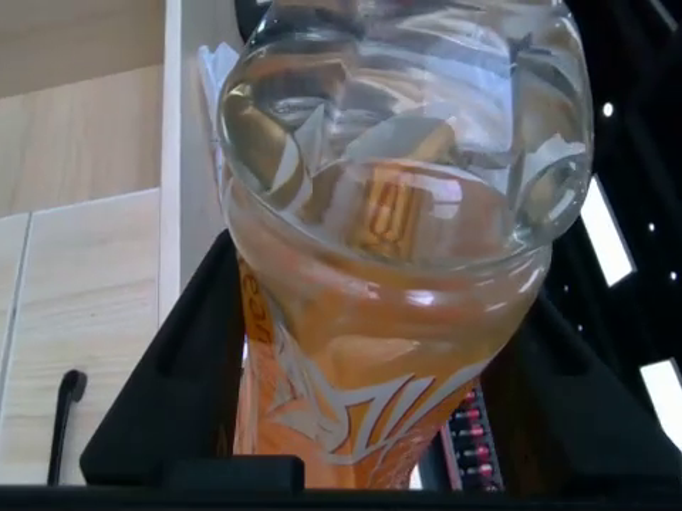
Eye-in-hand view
depth from camera for the spot at pixel (88, 80)
Measure in cm.
117.0 cm
Compute the depth of the spot at pixel (88, 127) in camera coordinates. Measure in cm.
112.8 cm
What's the camera's distance to the spot at pixel (115, 127), in cm?
109.8 cm
